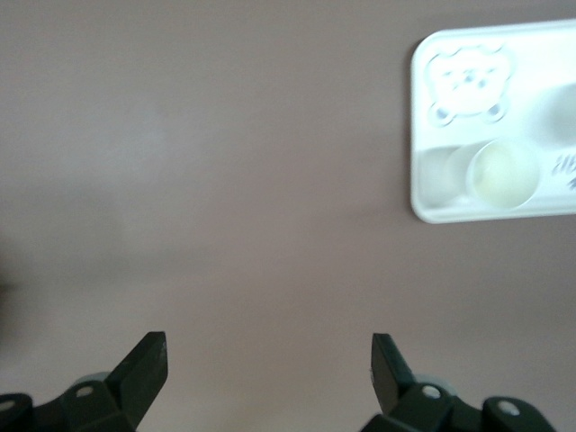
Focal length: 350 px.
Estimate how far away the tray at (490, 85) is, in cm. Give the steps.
Physical size: about 22.6 cm
Edges: (493, 27), (493, 219)
Size in pixels = 219 - 27 = 192 px
Depth = focal length * physical size / size in pixels = 350 * 22.6 / 192 = 41.2 cm
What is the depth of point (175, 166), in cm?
44.0
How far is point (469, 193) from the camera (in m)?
0.434
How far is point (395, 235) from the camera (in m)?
0.455
